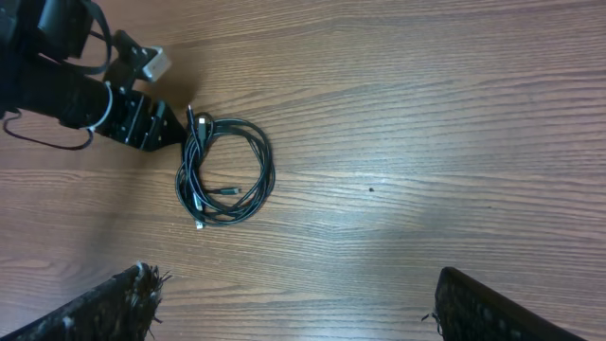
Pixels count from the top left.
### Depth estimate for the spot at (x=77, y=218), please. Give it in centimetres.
53

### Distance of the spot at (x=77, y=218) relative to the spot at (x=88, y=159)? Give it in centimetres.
10

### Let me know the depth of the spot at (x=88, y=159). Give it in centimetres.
53

